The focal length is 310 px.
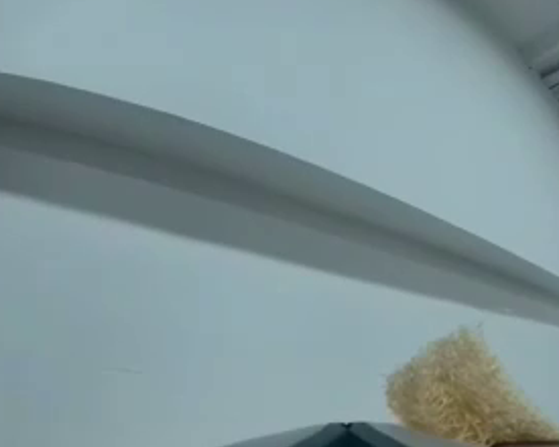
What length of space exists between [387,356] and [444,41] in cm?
125.4

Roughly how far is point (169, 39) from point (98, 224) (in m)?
0.39

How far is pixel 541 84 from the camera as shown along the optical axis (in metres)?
1.70

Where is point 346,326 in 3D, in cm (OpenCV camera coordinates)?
(15.2, 23.7, 66.8)

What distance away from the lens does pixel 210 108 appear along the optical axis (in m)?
0.56

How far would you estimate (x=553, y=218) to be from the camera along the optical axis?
3.337 ft

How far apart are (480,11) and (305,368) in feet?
7.59

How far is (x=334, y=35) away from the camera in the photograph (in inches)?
30.93

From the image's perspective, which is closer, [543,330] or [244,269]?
[244,269]

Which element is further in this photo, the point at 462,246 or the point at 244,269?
the point at 462,246

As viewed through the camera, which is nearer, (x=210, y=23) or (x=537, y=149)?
(x=210, y=23)

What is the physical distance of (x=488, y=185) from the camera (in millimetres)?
844

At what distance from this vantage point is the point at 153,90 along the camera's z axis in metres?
0.53

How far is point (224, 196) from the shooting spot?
675 millimetres

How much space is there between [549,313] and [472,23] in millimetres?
1638

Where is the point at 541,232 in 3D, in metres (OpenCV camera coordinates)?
(0.993, 0.009, 0.920)

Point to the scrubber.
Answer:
[462,389]

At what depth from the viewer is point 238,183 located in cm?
69.7
